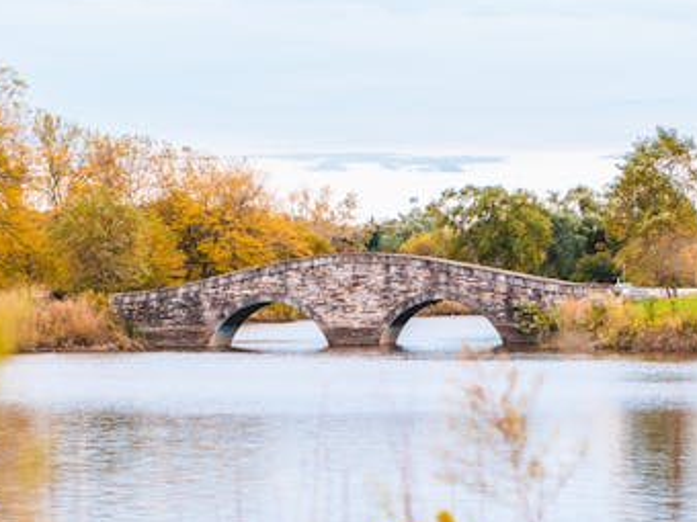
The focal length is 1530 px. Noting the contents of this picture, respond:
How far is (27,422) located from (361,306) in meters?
25.8

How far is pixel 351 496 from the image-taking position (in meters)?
14.8

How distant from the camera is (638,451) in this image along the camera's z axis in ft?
64.9

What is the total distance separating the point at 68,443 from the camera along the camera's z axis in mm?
21011

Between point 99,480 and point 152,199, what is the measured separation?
43931mm

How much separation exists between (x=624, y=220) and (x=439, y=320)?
2623cm

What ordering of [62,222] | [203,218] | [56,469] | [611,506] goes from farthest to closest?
[203,218] → [62,222] → [56,469] → [611,506]

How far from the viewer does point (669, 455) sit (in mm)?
19294

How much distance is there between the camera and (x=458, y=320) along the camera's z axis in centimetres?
7999

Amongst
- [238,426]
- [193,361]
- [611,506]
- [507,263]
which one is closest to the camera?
[611,506]

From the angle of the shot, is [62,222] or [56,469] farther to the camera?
[62,222]

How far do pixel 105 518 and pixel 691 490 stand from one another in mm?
6245

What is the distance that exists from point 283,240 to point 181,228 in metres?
4.38

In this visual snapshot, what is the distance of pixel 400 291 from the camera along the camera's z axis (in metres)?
47.9

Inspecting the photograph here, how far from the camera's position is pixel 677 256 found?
1993 inches

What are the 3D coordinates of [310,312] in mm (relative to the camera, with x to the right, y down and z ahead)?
(-1218, 1645, 49182)

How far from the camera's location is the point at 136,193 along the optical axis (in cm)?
6061

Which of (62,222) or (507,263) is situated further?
(507,263)

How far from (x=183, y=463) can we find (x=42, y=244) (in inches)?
1252

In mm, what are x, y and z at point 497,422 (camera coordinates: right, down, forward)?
(435, 476, 4529)

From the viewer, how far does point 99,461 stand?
1899cm

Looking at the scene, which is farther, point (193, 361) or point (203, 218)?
point (203, 218)

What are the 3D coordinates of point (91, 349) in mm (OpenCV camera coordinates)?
(-7884, 2702, 46517)
